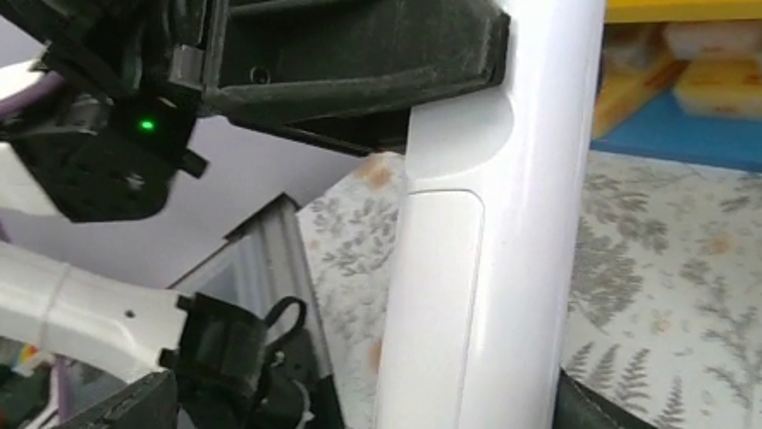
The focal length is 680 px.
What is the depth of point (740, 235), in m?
0.435
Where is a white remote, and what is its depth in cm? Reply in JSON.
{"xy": [496, 157], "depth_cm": 12.6}
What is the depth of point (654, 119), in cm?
51.6
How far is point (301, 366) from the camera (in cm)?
60.8
